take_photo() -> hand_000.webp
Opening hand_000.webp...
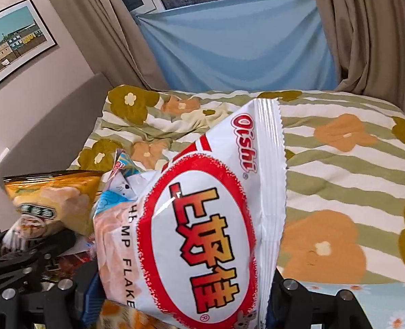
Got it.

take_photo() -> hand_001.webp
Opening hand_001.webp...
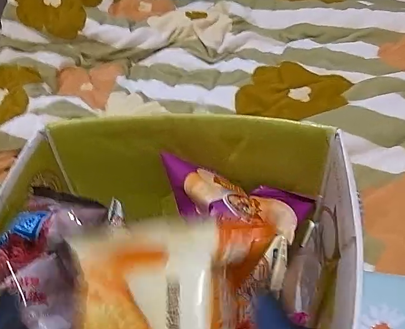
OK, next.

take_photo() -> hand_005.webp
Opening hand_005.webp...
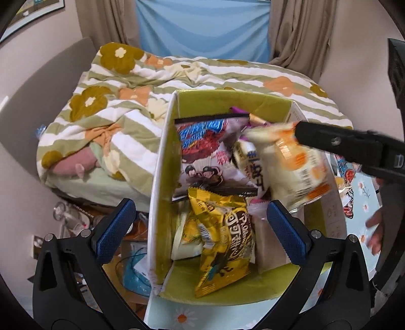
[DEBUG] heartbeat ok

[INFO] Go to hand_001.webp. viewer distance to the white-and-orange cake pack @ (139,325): 125mm
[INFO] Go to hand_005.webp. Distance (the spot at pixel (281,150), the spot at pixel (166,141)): 145mm
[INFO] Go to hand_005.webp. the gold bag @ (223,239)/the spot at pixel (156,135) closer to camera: the gold bag @ (223,239)
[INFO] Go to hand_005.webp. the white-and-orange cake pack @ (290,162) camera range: 149mm
